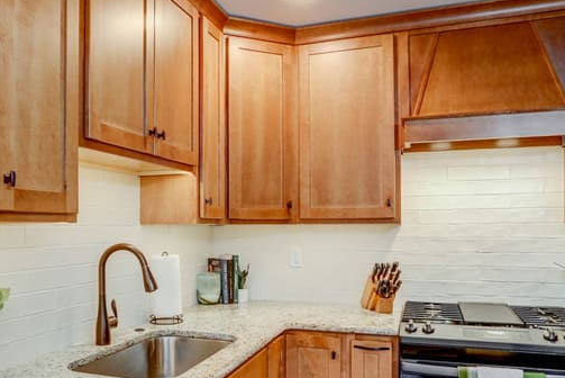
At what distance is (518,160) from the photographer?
3006 millimetres

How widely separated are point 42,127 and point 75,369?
2.68 ft

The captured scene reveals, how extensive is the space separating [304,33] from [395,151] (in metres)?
0.80

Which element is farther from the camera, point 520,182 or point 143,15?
point 520,182

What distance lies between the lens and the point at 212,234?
10.7 ft

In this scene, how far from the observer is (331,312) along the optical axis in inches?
111

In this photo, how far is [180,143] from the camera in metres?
2.25

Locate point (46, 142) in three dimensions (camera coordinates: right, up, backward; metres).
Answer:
(-0.65, 0.13, -1.37)

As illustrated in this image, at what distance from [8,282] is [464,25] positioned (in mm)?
2425

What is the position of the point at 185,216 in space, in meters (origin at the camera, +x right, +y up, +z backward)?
(-0.46, -0.13, -2.44)

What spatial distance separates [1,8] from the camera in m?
1.23

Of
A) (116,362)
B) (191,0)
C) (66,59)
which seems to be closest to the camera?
(66,59)

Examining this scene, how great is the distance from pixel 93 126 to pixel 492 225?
2232mm

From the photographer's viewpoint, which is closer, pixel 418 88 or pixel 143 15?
pixel 143 15

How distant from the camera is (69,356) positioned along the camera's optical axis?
171cm

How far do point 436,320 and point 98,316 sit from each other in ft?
5.17

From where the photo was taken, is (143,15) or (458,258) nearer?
(143,15)

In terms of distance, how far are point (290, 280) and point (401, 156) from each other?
95cm

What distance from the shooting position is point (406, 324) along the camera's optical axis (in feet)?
8.21

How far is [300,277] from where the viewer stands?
10.4 feet

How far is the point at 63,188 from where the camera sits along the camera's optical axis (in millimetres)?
1434

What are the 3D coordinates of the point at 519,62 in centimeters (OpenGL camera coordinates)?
(111, 59, -278)

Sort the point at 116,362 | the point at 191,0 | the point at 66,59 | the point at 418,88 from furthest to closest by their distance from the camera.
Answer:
the point at 418,88 > the point at 191,0 > the point at 116,362 > the point at 66,59
